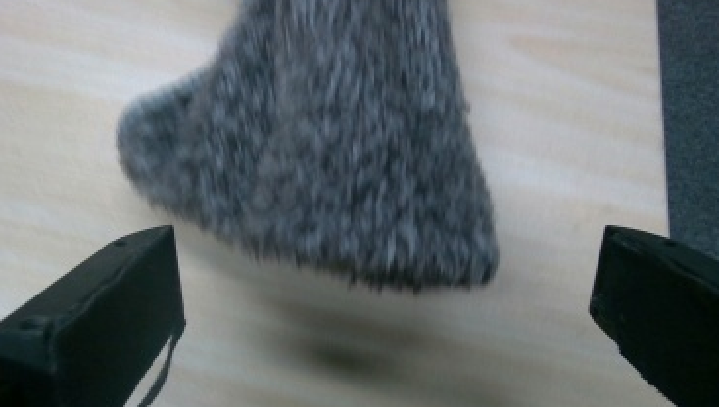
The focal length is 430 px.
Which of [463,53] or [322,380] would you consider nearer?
[322,380]

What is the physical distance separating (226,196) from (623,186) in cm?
13.5

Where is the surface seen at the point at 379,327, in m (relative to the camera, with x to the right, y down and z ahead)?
(0.006, 0.038, 0.131)

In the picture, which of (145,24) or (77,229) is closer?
(77,229)

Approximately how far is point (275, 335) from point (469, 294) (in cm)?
6.2

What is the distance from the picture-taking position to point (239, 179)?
13.1 cm

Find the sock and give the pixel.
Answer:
(326, 141)

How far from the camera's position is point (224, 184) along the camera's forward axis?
0.427 feet

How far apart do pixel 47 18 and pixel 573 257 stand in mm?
230

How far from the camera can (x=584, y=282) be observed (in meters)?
0.137

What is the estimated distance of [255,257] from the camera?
13.8 centimetres

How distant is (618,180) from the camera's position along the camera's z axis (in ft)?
0.499

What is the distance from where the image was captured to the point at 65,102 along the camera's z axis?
0.532 ft

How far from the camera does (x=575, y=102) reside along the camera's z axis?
16.6 centimetres

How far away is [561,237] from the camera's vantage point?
0.143m

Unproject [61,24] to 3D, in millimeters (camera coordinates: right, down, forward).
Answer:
(-128, -77, 179)

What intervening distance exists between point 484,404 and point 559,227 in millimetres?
63

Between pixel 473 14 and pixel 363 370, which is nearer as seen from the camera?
pixel 363 370
